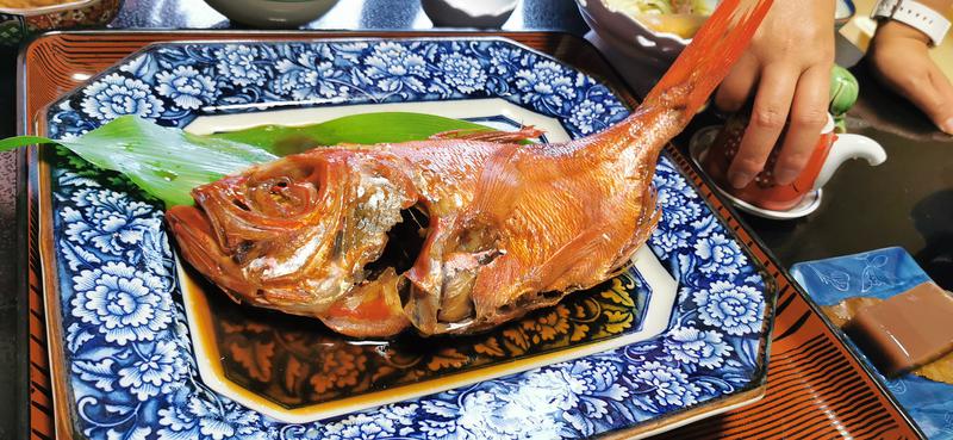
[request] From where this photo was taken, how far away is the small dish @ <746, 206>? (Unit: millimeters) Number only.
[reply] 452
